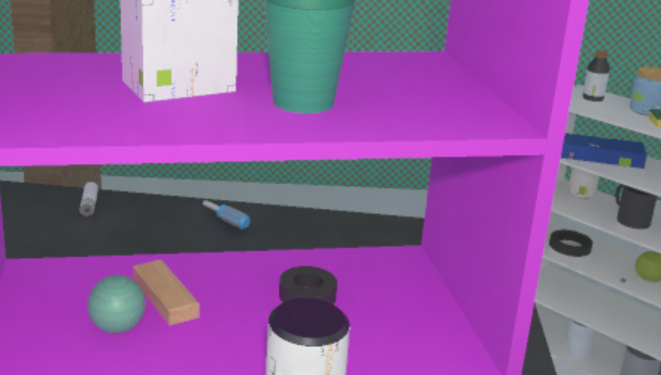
Tell me the distance between the camera and the ball near <115, 304>.
Answer: Approximately 812 millimetres
Would you say the spot at <239, 215> is behind the cup near <306, 47>, depth-wise, from the camera's view?
Answer: Yes
How far does the camera sit from the spot at <525, 42>?
Answer: Approximately 759 millimetres
Need the camera-distance difference: the spot at <597, 171> minus the spot at <185, 256>.
Answer: Approximately 1276 millimetres
Distance from the cup near <306, 47> to the spot at <388, 271>?
Answer: Approximately 362 millimetres
At what distance from the camera does the spot at <388, 271> appear?
Answer: Approximately 996 millimetres
